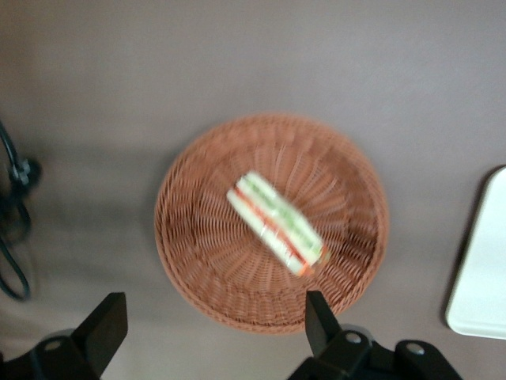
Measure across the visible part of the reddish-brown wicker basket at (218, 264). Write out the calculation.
Physical size: about 28.8 cm
Edge pixels: (164, 267), (377, 179)
Size in the image = sqrt((377 - 164)^2 + (267 - 179)^2) = 230 px
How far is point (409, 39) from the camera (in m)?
0.372
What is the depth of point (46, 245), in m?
0.459
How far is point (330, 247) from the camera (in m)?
0.430
